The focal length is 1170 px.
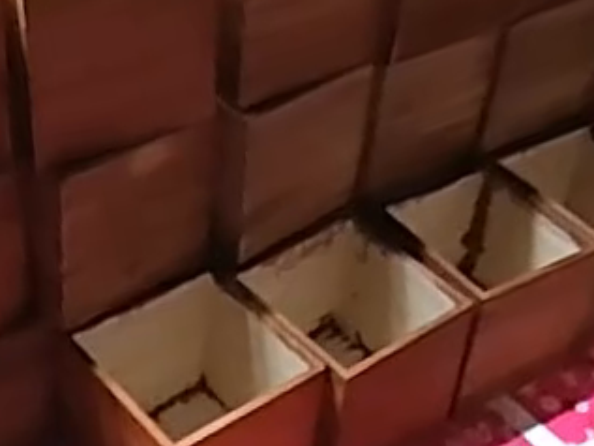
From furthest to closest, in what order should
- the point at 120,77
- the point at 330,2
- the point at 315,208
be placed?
the point at 315,208 > the point at 330,2 > the point at 120,77

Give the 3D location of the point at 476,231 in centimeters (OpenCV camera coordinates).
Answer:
(14.9, 0.7, 97.5)

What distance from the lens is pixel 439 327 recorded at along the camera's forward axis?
2.675 ft

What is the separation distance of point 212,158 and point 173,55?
95 mm

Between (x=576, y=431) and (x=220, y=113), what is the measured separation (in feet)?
1.258

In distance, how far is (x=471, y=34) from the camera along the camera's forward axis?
2.837 feet

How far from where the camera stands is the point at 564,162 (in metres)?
1.015

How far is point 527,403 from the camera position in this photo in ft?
3.034

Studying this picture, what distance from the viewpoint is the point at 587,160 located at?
100.5cm

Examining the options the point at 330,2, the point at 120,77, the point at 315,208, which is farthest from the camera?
the point at 315,208

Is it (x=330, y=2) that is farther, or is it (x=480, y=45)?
(x=480, y=45)

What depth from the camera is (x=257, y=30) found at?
72.5 cm

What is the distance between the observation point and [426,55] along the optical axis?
0.843m

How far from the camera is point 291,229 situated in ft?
2.798

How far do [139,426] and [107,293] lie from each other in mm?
103

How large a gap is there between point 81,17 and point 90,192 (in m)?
0.116

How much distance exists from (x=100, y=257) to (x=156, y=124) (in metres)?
0.095

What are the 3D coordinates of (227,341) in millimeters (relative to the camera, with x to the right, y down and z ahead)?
(-52, 90, 878)

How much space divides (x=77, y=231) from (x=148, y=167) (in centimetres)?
6.1

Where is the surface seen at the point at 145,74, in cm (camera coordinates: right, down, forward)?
(-9.0, -8.8, 69.2)

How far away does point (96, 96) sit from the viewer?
26.50 inches

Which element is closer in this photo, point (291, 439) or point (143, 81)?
point (143, 81)
